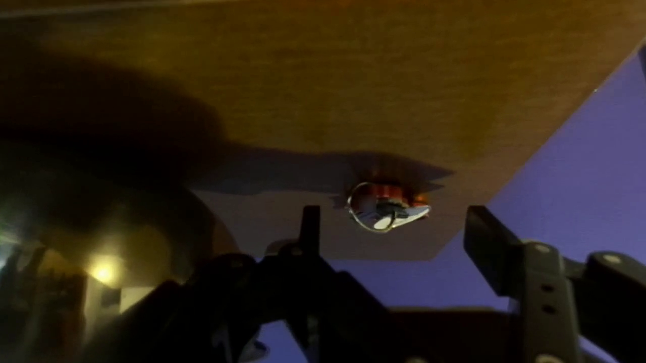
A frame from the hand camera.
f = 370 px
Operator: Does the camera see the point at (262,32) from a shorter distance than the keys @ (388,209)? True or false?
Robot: True.
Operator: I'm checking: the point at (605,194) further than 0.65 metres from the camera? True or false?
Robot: False.
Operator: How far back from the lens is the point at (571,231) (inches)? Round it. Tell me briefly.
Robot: The estimated depth of the point at (571,231) from the camera is 17 inches.
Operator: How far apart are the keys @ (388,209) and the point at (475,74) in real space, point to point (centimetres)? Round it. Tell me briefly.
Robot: The Euclidean distance from the keys @ (388,209) to the point at (475,74) measures 8 centimetres.
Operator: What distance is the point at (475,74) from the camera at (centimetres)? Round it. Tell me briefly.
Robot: Seen from the camera, the point at (475,74) lies at a depth of 9 centimetres.
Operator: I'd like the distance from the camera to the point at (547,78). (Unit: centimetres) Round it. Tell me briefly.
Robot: Along the camera's viewing axis, the point at (547,78) is 9 centimetres out.
